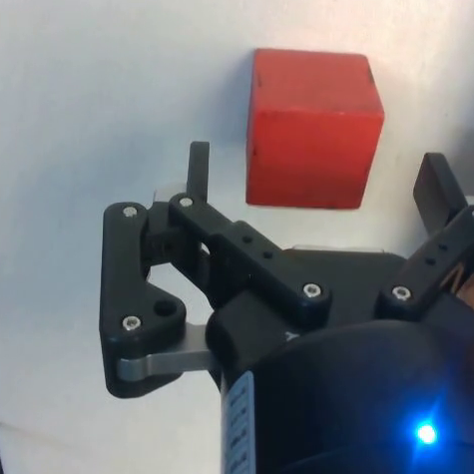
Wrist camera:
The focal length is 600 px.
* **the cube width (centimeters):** 5
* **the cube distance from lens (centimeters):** 23
